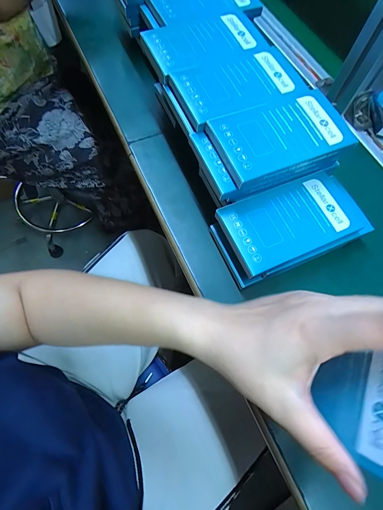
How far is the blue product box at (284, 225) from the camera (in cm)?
29.0
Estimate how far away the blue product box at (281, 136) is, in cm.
28.0
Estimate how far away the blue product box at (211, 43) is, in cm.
32.9
